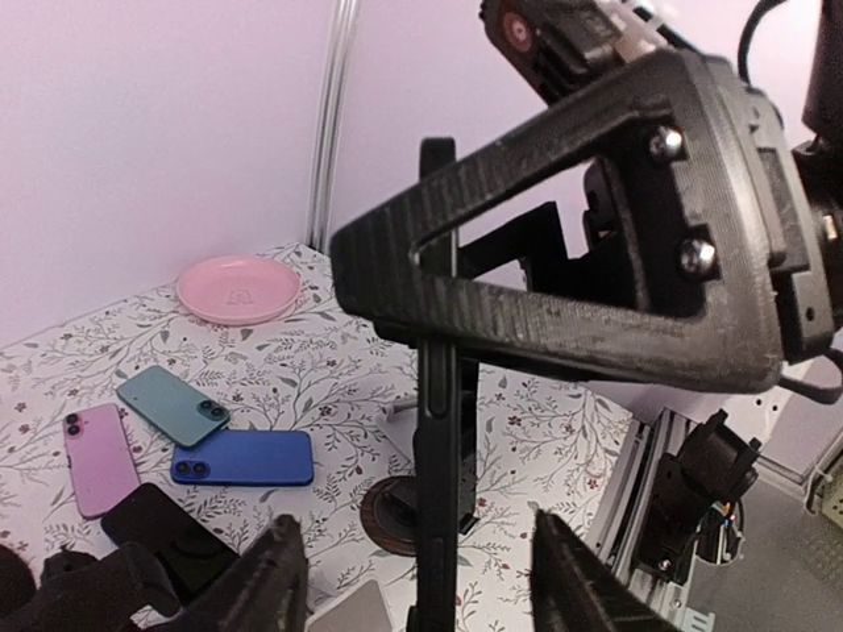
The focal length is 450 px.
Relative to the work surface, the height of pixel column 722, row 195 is 0.367 meters.
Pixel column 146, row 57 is 0.363 meters above the work surface.
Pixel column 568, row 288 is 0.310 meters above the work surface.
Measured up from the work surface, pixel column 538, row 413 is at 0.000 meters.
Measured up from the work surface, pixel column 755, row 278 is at 0.357 meters.
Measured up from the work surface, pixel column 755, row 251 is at 0.361 meters.
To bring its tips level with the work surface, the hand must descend 0.282 meters.
